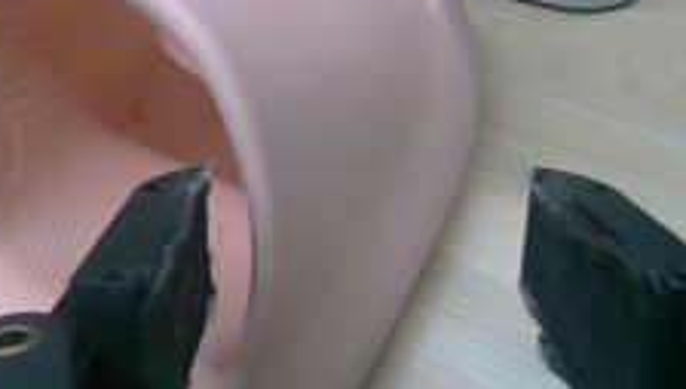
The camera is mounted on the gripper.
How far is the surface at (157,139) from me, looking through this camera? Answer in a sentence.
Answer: That's 0.183 metres.
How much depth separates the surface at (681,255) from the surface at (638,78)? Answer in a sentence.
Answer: I'd say 0.121 metres.
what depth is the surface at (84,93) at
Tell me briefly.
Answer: 0.171 metres from the camera.
